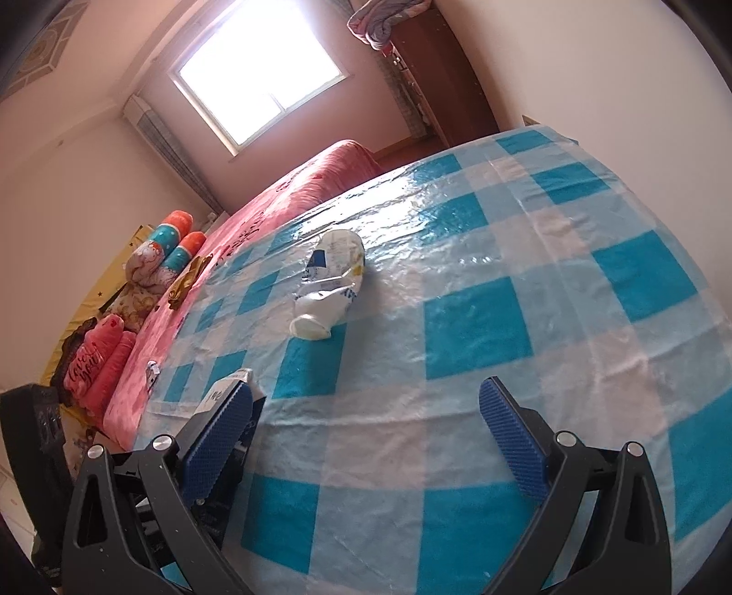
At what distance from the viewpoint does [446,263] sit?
187 mm

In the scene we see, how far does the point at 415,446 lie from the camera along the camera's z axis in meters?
0.119

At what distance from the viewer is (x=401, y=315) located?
0.585 feet

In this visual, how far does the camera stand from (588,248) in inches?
5.14

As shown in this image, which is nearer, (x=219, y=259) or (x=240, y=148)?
(x=219, y=259)

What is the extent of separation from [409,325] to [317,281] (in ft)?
0.295

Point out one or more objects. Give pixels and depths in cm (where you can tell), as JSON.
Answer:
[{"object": "carton", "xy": [224, 389]}, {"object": "table", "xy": [476, 321], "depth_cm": 14.7}]

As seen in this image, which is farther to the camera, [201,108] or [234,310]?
[201,108]

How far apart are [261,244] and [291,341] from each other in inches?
10.48

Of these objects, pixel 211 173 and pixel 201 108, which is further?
pixel 211 173

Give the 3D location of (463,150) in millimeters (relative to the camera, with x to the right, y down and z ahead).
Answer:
(116, -187, 294)

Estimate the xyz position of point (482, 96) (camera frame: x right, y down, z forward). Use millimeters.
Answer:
(592, -1075, 1080)

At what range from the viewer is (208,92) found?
193.9 centimetres

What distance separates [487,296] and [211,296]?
410 mm

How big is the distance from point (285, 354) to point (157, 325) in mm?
1440

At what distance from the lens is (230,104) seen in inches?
81.83

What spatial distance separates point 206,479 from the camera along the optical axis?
6.6 cm

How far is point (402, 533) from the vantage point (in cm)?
9.2
